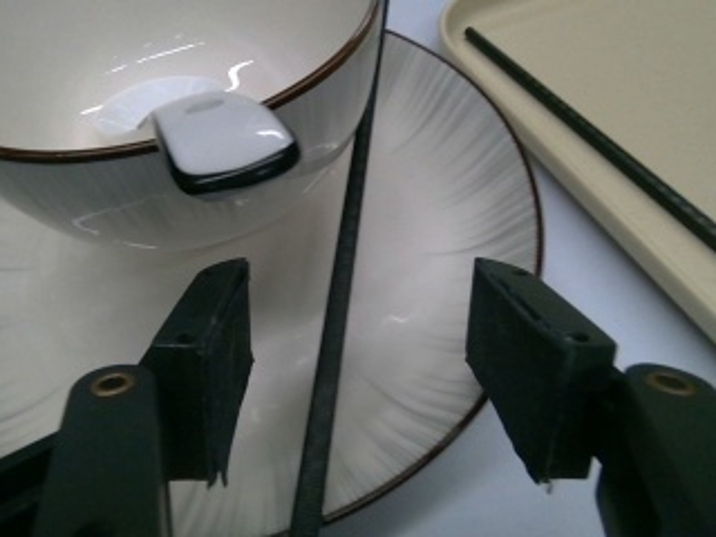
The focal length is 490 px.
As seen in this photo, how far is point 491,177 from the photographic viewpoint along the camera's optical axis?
5.84 inches

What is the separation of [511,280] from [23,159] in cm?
9.2

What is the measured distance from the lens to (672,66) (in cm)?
20.7

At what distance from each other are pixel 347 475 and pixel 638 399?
0.061 meters

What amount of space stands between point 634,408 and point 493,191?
0.297ft

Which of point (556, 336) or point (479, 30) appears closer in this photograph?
point (556, 336)

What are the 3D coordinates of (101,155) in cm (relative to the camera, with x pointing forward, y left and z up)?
(8.3, 4.6, 2.0)

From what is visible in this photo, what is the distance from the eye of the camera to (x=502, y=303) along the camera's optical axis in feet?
0.280

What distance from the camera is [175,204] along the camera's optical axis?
3.83 inches

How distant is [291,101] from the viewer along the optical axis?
92 millimetres

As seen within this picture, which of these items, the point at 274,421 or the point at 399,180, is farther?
the point at 399,180

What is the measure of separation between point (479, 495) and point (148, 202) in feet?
0.340

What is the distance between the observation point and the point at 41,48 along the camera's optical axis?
5.23 inches

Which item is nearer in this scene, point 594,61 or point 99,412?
point 99,412

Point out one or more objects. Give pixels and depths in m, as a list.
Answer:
- black chopstick (341, 291): 0.143 m
- white bowl (139, 68): 0.155 m
- white spoon (222, 139): 0.065 m
- white ribbed plate (5, 325): 0.134 m

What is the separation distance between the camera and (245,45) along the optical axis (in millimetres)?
164

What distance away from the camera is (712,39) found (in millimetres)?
216

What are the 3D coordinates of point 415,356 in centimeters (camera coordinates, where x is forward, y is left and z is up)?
(13.1, -1.5, -2.3)
